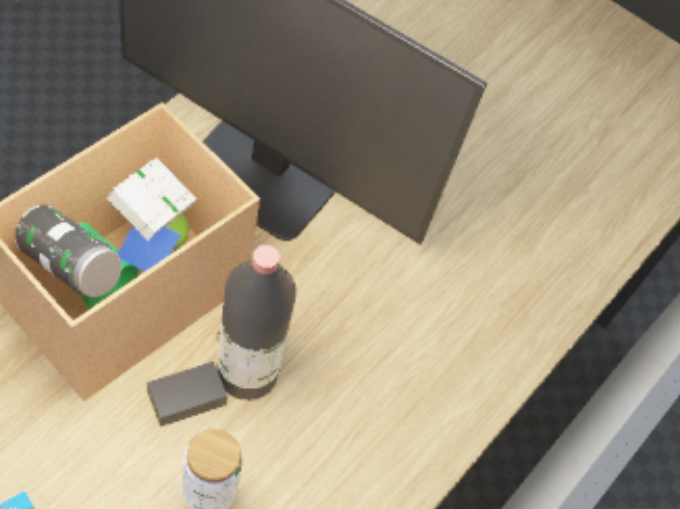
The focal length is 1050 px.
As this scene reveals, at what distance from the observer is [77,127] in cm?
265.2

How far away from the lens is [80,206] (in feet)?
4.740

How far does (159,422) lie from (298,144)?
17.77 inches

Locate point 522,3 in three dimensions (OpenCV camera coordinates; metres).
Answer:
(0.320, -0.442, 1.941)

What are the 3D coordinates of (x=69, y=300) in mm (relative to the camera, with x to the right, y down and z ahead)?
(-390, 65, 1491)

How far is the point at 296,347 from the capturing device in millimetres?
1508

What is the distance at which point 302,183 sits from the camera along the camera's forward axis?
1.651 metres

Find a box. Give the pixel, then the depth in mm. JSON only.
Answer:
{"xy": [150, 198], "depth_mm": 1389}

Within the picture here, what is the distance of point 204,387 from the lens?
1419 mm

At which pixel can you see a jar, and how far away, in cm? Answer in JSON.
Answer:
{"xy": [67, 250], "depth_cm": 128.6}

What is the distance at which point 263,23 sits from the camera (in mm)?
1406

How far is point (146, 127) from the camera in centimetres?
143.2

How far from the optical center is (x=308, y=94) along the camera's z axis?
1.453m
